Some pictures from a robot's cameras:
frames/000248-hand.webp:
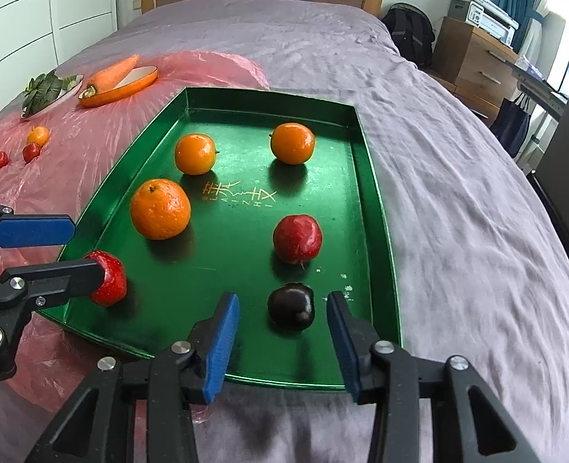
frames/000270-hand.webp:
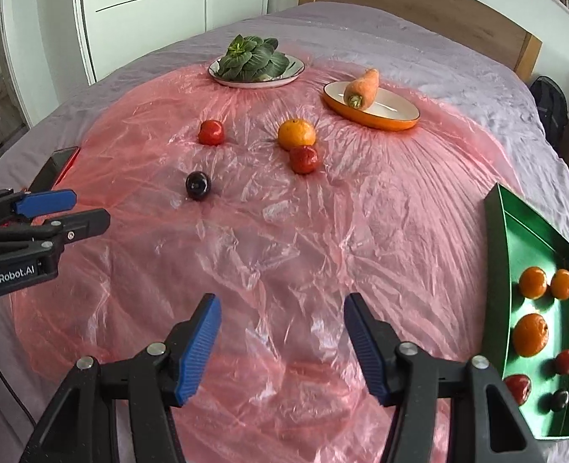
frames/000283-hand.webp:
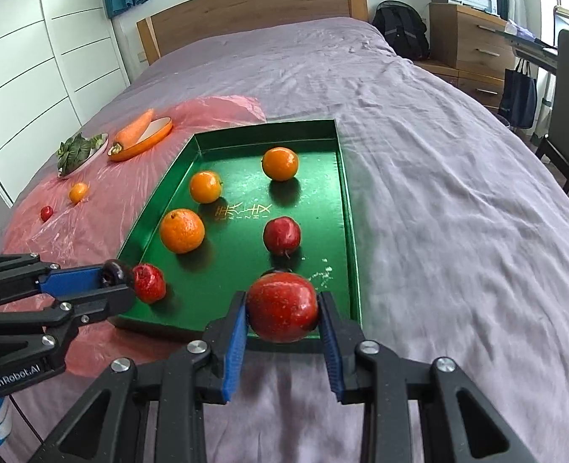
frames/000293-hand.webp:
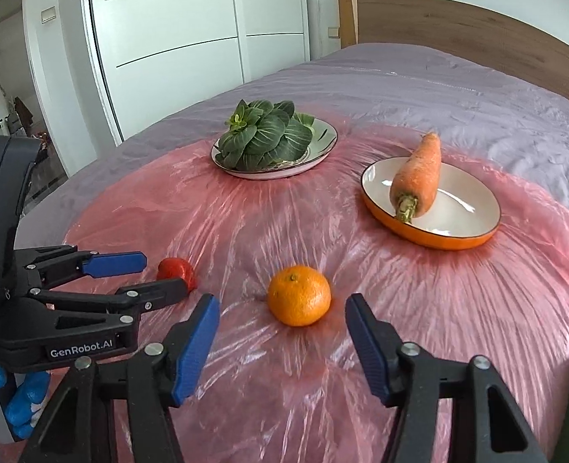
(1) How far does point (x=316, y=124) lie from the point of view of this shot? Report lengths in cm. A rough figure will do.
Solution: about 41 centimetres
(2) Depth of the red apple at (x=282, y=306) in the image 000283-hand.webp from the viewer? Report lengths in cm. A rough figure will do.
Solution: about 10 centimetres
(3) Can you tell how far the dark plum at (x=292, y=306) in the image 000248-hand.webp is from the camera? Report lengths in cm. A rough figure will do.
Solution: about 14 centimetres
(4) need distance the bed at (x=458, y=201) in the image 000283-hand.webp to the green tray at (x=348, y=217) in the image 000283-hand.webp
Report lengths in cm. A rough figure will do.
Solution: about 13 centimetres
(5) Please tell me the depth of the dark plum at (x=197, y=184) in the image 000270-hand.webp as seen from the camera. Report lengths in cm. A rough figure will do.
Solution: about 24 centimetres
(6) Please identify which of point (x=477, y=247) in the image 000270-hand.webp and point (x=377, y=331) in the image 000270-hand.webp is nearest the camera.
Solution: point (x=377, y=331) in the image 000270-hand.webp
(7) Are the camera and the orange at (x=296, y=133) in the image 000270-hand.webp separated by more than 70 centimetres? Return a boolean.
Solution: false
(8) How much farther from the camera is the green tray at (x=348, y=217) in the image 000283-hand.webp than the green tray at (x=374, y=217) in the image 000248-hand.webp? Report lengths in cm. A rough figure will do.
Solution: 3 centimetres
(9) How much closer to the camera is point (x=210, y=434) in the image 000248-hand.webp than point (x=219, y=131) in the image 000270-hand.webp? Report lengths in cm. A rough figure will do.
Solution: 19 centimetres
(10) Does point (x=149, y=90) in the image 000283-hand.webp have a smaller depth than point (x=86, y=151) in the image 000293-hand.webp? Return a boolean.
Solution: true
